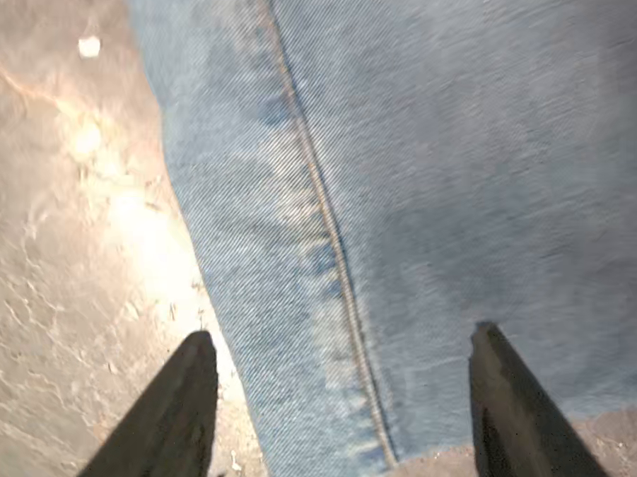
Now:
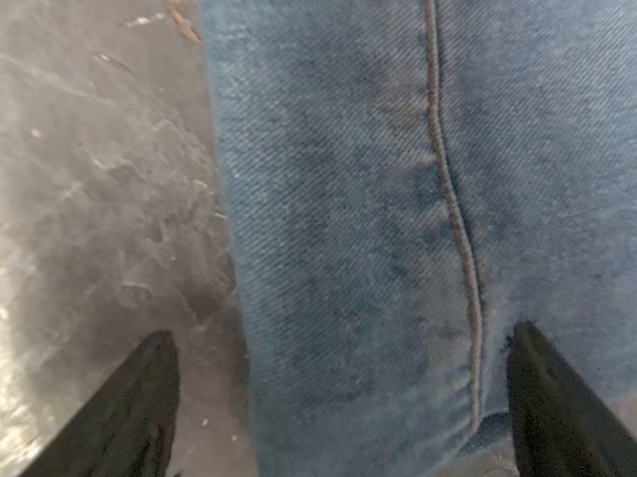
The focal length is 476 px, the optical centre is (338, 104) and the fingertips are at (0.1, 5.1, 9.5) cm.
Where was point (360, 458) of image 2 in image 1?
[299, 452]
